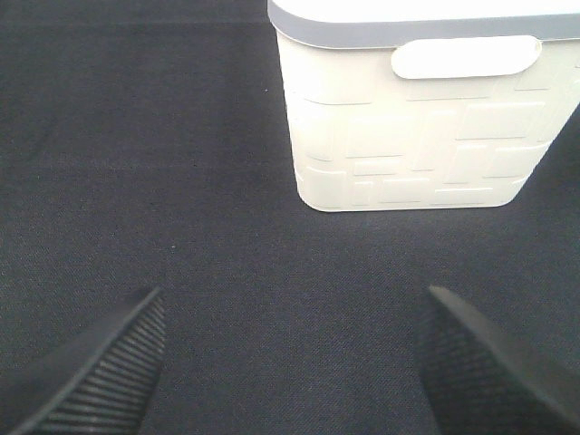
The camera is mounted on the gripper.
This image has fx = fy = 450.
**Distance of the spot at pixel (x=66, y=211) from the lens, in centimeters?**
I'd estimate 44.6 cm.

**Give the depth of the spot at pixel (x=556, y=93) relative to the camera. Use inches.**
I'd estimate 13.3 in.

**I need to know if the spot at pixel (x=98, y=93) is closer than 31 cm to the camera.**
No.

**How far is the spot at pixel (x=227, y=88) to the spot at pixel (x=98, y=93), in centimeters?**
Approximately 15.8 cm.

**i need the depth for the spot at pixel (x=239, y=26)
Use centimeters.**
Depth: 65.2 cm.

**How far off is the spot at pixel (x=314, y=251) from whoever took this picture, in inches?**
That's 16.4 in.

